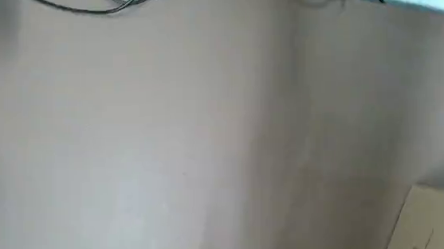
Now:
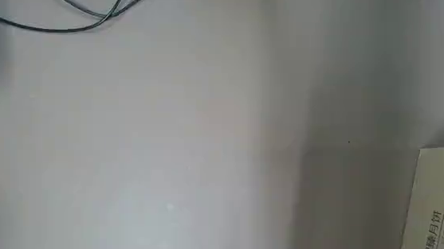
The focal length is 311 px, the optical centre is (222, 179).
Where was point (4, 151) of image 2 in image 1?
[1, 125]
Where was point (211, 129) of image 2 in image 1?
[216, 135]
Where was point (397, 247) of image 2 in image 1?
out of view
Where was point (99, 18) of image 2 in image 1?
[118, 4]
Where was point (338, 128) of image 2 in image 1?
[338, 154]
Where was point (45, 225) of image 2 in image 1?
[35, 205]
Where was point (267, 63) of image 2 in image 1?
[281, 79]
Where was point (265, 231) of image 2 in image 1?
[252, 242]
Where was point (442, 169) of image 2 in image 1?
[429, 210]
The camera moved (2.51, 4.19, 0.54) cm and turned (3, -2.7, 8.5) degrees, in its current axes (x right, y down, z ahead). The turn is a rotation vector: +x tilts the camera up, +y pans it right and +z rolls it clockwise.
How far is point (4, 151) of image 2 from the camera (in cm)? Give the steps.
Match in image 1: (1, 125)
Lens distortion: small
Without the rotation = (1, 125) rotated by (-3, 2.7, -8.5) degrees = (19, 174)
Parallax in y = 174 − 151 = 23 px
Pixels from centre = 174 − 179 = -5 px
Depth = (focal length × move down − pixels from centre × move ahead) / parallax = (311 × 4.19 − (-5) × 0.54) / 23 = (1303.09 − (-2.7)) / 23 = 1305.79 / 23 = 56.8 cm
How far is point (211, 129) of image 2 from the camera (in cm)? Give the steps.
Match in image 1: (216, 135)
Lens distortion: small
Without the rotation = (216, 135) rotated by (-3, 2.7, -8.5) degrees = (225, 152)
Parallax in y = 152 − 129 = 23 px
Pixels from centre = 152 − 179 = -27 px
Depth = (focal length × move down − pixels from centre × move ahead) / parallax = (311 × 4.19 − (-27) × 0.54) / 23 = (1303.09 − (-14.58)) / 23 = 1317.67 / 23 = 57.3 cm
